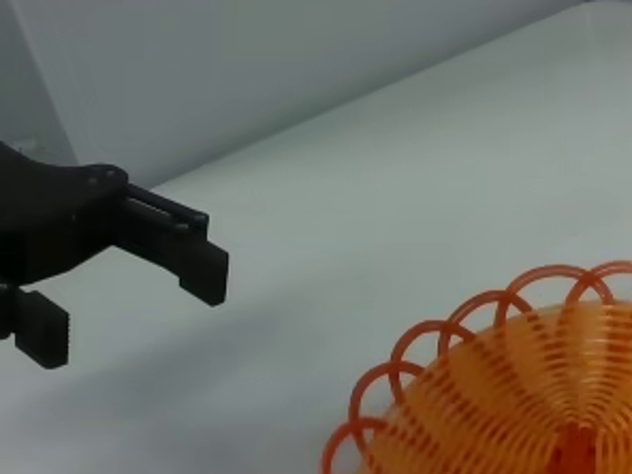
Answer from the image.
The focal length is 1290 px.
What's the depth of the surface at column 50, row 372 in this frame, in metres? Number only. 0.673
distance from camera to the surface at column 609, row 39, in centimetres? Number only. 87.6
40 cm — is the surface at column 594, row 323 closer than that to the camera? no
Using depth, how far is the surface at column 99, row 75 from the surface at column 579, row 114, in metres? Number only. 0.326
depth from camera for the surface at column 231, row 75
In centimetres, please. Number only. 91.0
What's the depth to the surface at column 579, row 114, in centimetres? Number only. 76.5
